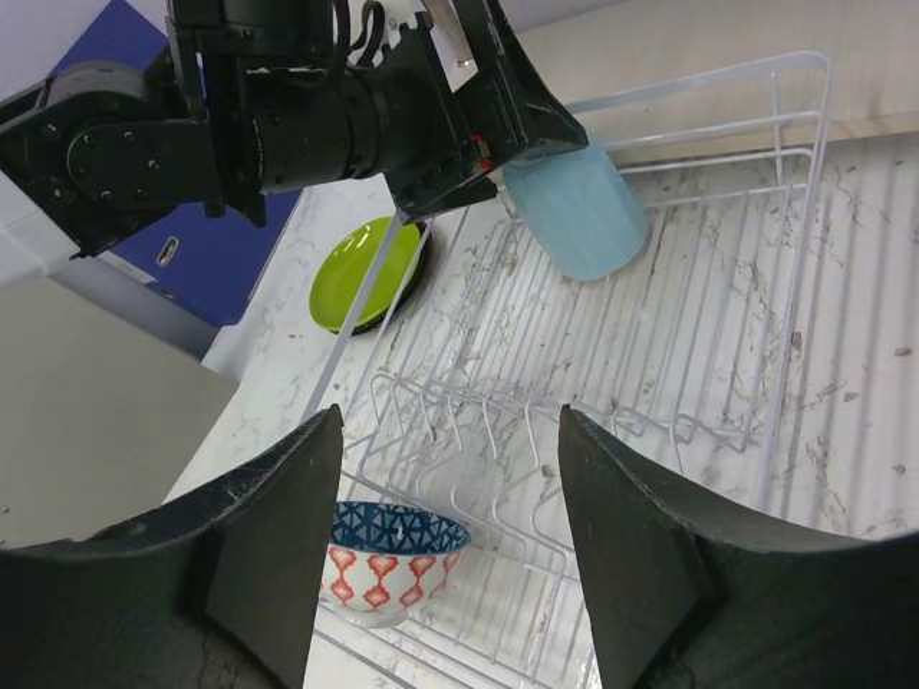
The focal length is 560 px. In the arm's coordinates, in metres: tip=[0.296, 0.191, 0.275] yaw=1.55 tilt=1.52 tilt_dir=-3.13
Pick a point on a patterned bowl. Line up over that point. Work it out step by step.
Patterned bowl: at (412, 559)
Spot straight below the gripper: (684, 605)
Gap right in the image ≈ -0.121 m
Gap up in the image ≈ 0.021 m
Image right, in the arm's axes = (cos(yaw), sin(yaw)) = (cos(1.55), sin(1.55)) = (0.021, 1.000)
Image up, in the arm's axes = (-sin(yaw), cos(yaw)) = (-1.000, 0.021)
Move = gap right · image right + gap up · image up = -0.121 · (0.021, 1.000) + 0.021 · (-1.000, 0.021) = (-0.024, -0.121) m
Target = tip + move = (0.296, 0.191) + (-0.024, -0.121) = (0.272, 0.070) m
Distance to move = √((-0.024)² + (-0.121)²) = 0.123 m
Lined up already (within 0.02 m)? 0.123 ≥ 0.02, so no
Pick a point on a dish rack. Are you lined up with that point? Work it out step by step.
Dish rack: at (671, 350)
Spot straight below the gripper: (684, 605)
Gap right in the image ≈ 0.034 m (as if seen from straight overhead; perspective puts the point's pixel left of the landing spot)
Gap up in the image ≈ 0.168 m
Image right, in the arm's axes = (cos(yaw), sin(yaw)) = (cos(1.55), sin(1.55)) = (0.021, 1.000)
Image up, in the arm's axes = (-sin(yaw), cos(yaw)) = (-1.000, 0.021)
Move = gap right · image right + gap up · image up = 0.034 · (0.021, 1.000) + 0.168 · (-1.000, 0.021) = (-0.167, 0.038) m
Target = tip + move = (0.296, 0.191) + (-0.167, 0.038) = (0.129, 0.229) m
Distance to move = √((-0.167)² + 0.038²) = 0.171 m
Lined up (within 0.02 m)? 0.171 ≥ 0.02, so no
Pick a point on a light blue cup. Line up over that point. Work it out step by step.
Light blue cup: at (576, 204)
Spot straight below the gripper: (684, 605)
Gap right in the image ≈ 0.011 m (as if seen from straight overhead; perspective puts the point's pixel left of the landing spot)
Gap up in the image ≈ 0.241 m
Image right, in the arm's axes = (cos(yaw), sin(yaw)) = (cos(1.55), sin(1.55)) = (0.021, 1.000)
Image up, in the arm's axes = (-sin(yaw), cos(yaw)) = (-1.000, 0.021)
Move = gap right · image right + gap up · image up = 0.011 · (0.021, 1.000) + 0.241 · (-1.000, 0.021) = (-0.241, 0.016) m
Target = tip + move = (0.296, 0.191) + (-0.241, 0.016) = (0.055, 0.207) m
Distance to move = √((-0.241)² + 0.016²) = 0.242 m
Lined up already (within 0.02 m)? 0.242 ≥ 0.02, so no
